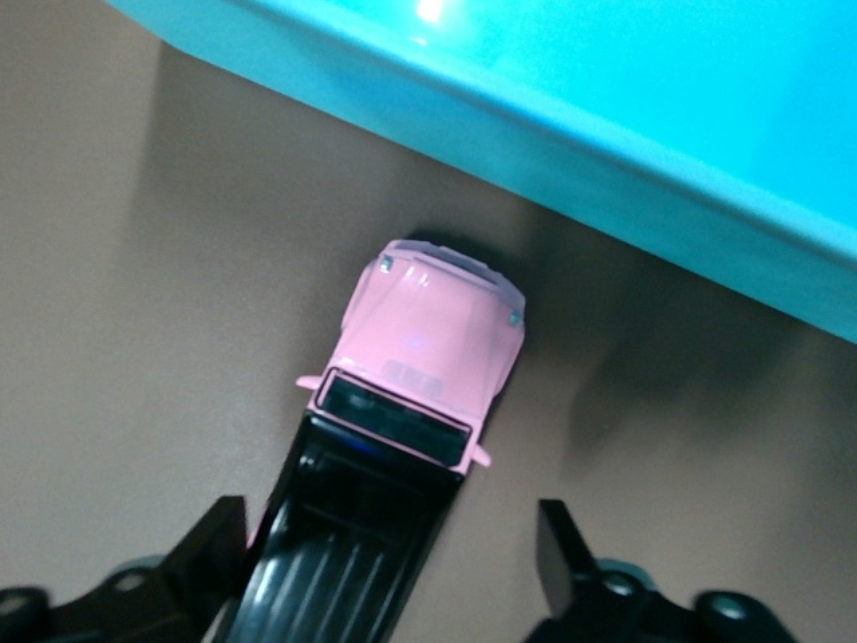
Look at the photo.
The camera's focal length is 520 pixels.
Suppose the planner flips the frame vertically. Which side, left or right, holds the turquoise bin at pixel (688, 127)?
Right
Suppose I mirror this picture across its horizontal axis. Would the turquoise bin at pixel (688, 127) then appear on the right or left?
Right
